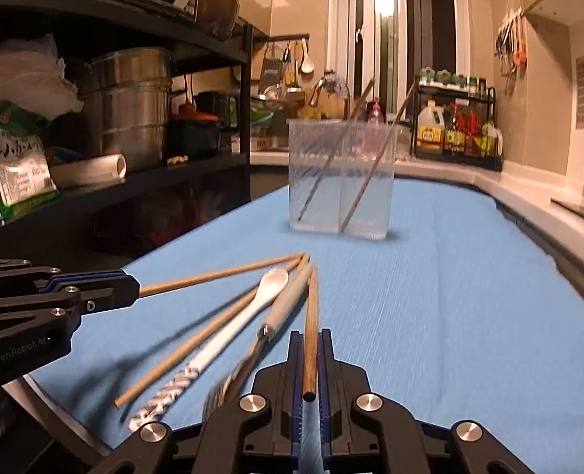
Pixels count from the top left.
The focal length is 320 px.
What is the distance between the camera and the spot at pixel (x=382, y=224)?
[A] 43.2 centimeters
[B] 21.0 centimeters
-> [A]
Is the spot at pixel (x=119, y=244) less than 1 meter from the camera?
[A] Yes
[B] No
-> [A]
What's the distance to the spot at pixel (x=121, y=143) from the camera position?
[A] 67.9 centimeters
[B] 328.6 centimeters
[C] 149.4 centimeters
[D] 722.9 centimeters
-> [A]
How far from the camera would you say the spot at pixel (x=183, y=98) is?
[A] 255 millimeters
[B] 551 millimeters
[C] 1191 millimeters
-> [C]
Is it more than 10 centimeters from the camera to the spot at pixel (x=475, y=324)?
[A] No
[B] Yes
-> [B]
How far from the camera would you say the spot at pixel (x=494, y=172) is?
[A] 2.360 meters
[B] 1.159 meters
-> [B]
